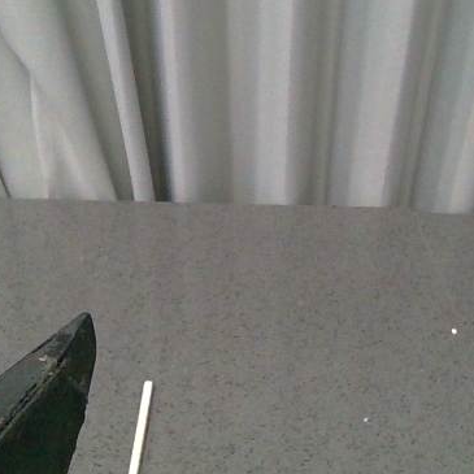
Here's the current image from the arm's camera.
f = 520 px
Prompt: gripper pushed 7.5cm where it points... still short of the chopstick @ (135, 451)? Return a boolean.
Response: true

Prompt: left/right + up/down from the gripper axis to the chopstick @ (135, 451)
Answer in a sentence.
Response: To line the gripper up with the chopstick @ (135, 451) in its own frame, it should move 98mm left and 278mm down.

